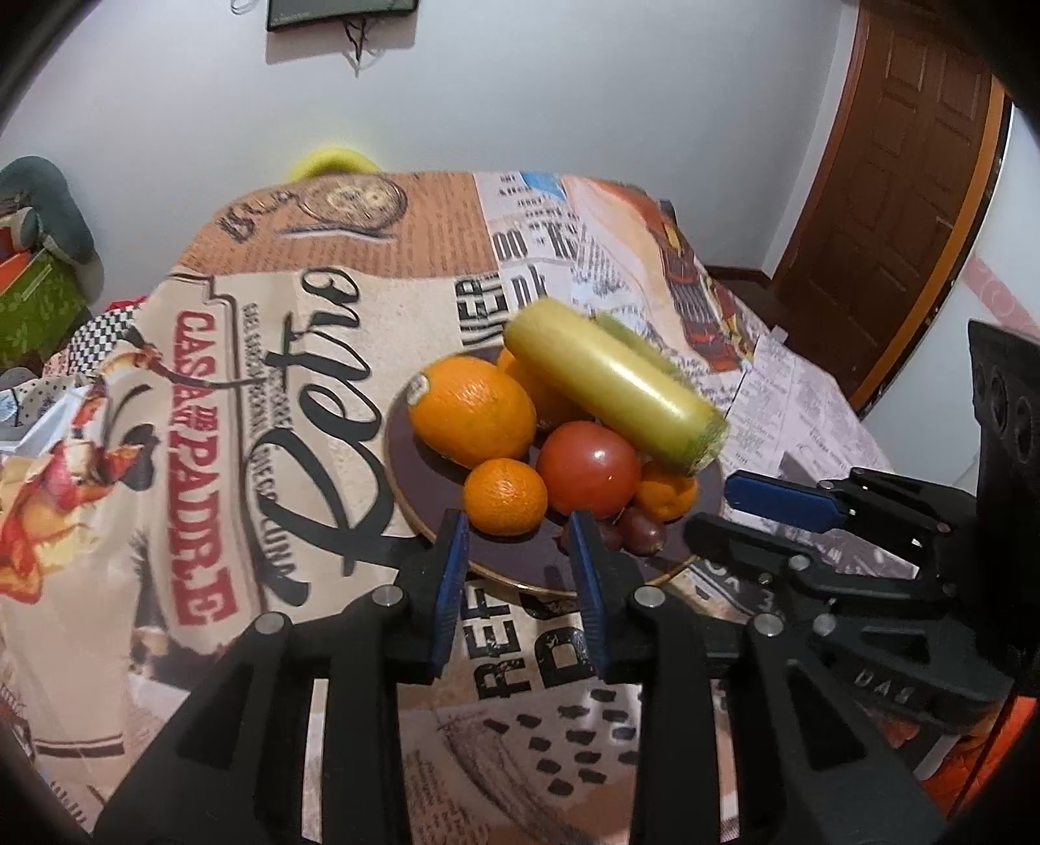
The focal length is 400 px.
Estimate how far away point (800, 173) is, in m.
1.36
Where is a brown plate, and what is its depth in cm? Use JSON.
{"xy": [424, 480], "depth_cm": 18.8}
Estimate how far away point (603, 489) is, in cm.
17.4
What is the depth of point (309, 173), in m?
0.84
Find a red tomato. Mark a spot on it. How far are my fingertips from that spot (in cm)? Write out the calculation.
Where the fingertips would meet: pixel (520, 523), depth: about 13.1 cm
Red tomato: pixel (586, 467), depth: about 17.4 cm
Forward = object depth - fingertip depth = 17.4 - 13.1 = 4.3 cm
Right of the fingertips: about 2.9 cm
Down from the fingertips: about -1.3 cm
Total distance = sqrt(forward^2 + right^2 + down^2) = sqrt(4.3^2 + 2.9^2 + (-1.3)^2) = 5.3 cm
